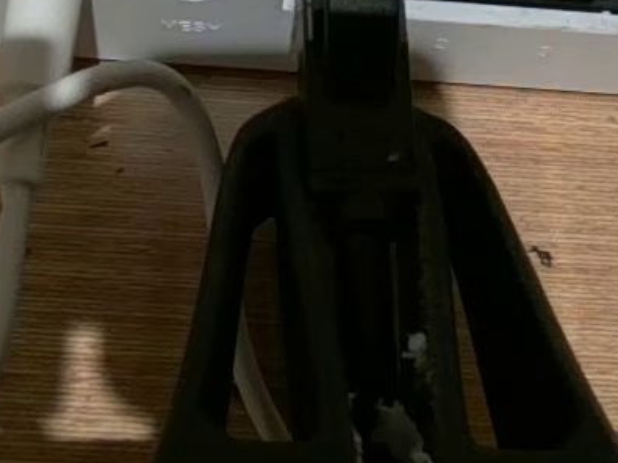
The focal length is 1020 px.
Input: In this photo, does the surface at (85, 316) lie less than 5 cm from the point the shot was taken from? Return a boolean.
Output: false
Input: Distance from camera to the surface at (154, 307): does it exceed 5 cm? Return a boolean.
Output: true
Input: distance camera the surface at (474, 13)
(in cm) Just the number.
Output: 12.1
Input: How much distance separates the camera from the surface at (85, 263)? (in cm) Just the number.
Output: 11.8
